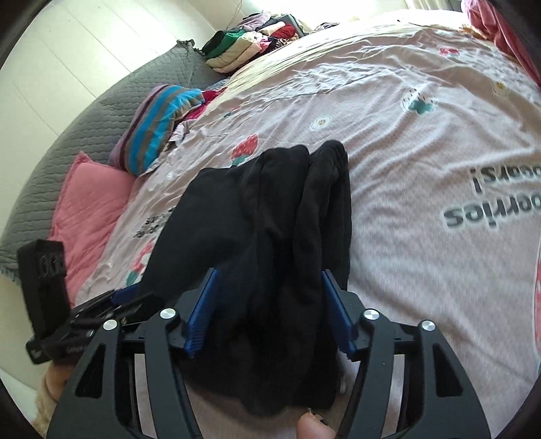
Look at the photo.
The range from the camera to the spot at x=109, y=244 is 56.2 cm.
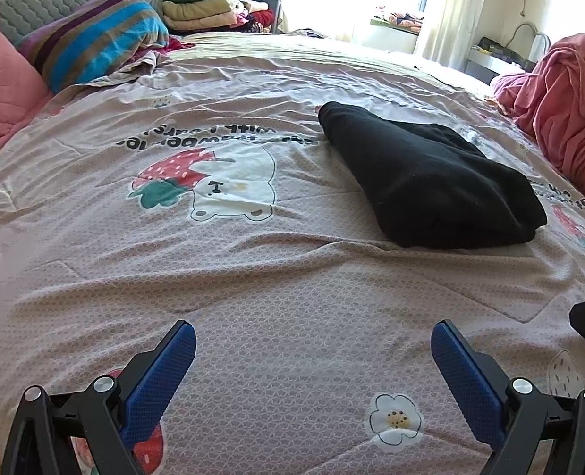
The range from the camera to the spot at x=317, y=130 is 39.7 cm.
